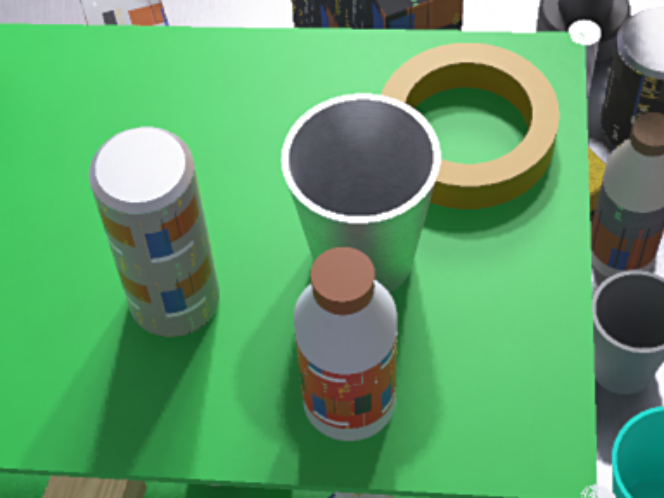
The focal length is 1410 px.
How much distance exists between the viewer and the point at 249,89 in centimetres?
89.4

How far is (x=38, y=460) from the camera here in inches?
29.96

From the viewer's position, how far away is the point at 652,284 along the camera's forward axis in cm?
105.4

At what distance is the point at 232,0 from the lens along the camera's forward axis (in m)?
1.325

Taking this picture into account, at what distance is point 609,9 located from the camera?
124.0 centimetres

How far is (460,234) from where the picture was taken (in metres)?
0.830

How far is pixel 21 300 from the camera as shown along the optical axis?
81.7 centimetres

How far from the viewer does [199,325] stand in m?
0.795

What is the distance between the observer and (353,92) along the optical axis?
0.889 meters
